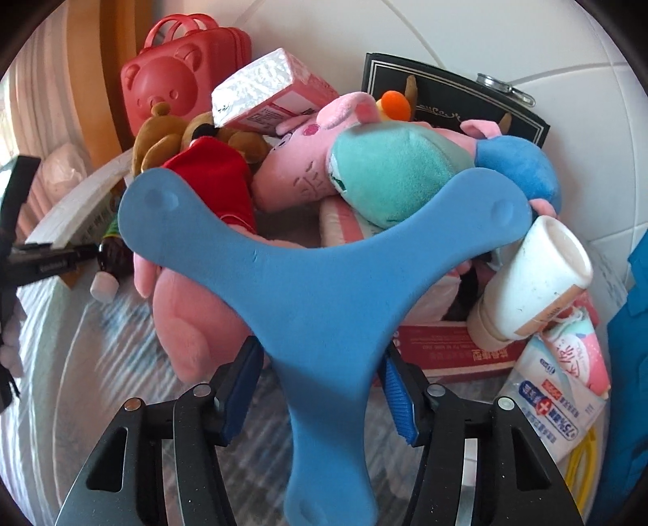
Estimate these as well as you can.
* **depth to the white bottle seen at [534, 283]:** 3.6 inches.
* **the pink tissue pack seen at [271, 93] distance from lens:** 6.0 inches.
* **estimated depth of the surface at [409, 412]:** 2.7 inches.
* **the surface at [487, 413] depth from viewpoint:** 2.4 inches.
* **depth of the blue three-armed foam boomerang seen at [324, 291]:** 4.0 inches.
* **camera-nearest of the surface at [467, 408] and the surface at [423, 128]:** The surface at [467, 408].
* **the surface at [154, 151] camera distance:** 8.2 inches.
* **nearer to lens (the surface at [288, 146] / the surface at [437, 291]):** The surface at [437, 291].
